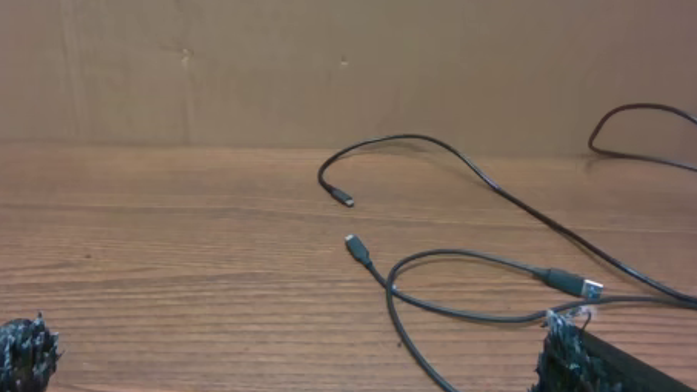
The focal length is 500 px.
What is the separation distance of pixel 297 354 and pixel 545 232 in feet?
0.89

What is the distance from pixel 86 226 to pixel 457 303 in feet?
1.11

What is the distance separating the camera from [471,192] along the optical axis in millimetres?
548

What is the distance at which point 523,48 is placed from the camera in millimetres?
588

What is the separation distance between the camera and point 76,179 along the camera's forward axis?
21.01 inches

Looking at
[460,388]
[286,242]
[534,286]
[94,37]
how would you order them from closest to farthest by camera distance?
[460,388] < [534,286] < [286,242] < [94,37]

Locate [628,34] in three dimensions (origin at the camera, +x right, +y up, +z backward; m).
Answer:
(0.316, 0.184, -0.585)

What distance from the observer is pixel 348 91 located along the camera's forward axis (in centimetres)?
60.4

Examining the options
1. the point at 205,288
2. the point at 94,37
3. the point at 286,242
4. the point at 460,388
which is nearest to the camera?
the point at 460,388

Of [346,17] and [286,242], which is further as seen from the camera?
[346,17]

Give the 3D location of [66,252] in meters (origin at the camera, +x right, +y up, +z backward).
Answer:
(-0.245, -0.050, -0.415)

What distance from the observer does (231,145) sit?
63.2 cm

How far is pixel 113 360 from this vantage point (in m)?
0.32

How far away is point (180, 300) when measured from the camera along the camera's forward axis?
14.74 inches

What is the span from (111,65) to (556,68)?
0.53 meters

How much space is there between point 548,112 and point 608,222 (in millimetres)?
172

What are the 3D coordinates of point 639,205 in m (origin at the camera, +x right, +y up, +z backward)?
(0.296, -0.008, -0.541)

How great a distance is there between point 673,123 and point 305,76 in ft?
1.47

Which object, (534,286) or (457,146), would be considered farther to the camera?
(457,146)

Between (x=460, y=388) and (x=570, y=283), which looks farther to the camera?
(x=570, y=283)

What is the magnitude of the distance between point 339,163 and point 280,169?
0.231ft

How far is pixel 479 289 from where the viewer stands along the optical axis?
0.41 m

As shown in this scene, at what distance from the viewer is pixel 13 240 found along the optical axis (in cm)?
42.6
